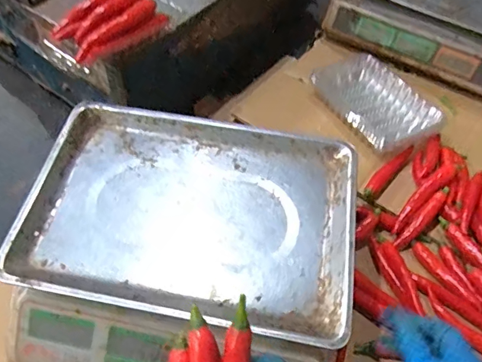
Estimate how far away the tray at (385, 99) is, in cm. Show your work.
Edges: (329, 64), (417, 143)
Actual span ≈ 18.3 cm
Span in pixels = sqrt((417 - 329)^2 + (143 - 64)^2) = 118 px
Focal length ≈ 450 px
Depth = focal length * actual span / span in pixels = 450 * 18.3 / 118 = 69.8 cm
